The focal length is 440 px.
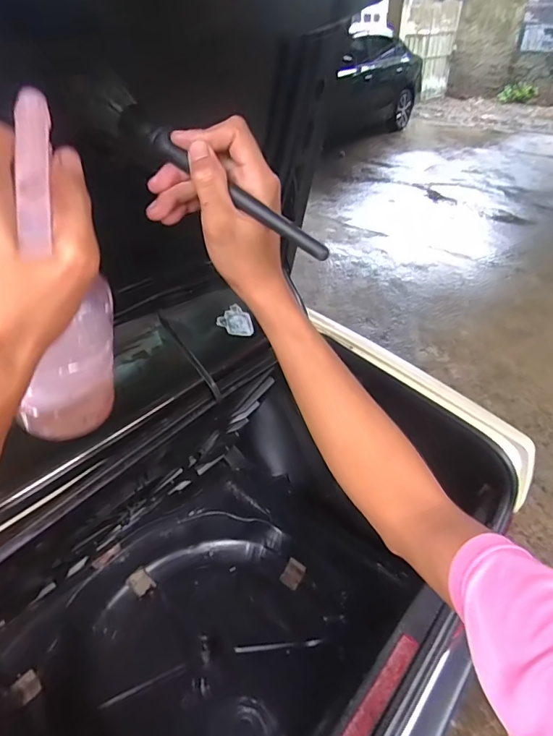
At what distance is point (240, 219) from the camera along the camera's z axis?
31.2cm

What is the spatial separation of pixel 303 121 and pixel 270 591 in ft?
3.831

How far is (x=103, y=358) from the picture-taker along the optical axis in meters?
0.292

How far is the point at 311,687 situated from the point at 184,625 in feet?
1.220

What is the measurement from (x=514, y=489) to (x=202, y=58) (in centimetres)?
87.5

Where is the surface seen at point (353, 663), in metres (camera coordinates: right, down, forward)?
(0.184, 0.704, 1.049)

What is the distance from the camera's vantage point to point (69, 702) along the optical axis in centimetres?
97.6

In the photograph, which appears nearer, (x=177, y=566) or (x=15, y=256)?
(x=15, y=256)

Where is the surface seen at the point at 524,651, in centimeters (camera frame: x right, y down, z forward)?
(14.7, 16.9, 26.1)

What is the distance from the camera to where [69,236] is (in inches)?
8.29

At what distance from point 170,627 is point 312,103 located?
1.279 meters

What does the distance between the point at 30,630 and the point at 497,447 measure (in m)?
1.125

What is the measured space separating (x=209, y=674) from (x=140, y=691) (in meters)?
0.168

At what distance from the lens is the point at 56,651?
1037mm

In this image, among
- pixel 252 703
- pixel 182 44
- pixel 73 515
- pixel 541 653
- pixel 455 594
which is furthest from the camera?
pixel 252 703

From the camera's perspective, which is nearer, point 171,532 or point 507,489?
point 507,489

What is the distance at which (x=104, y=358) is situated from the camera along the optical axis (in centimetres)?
29.6

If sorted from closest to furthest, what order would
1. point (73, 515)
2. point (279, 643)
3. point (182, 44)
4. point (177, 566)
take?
point (182, 44) → point (73, 515) → point (279, 643) → point (177, 566)

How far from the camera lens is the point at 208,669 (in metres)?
1.105

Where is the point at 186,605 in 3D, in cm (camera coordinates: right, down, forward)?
(-25.2, 66.6, 123.4)

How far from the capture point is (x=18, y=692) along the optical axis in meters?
0.943

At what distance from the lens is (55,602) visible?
3.595 feet

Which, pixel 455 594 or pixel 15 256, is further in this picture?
pixel 455 594
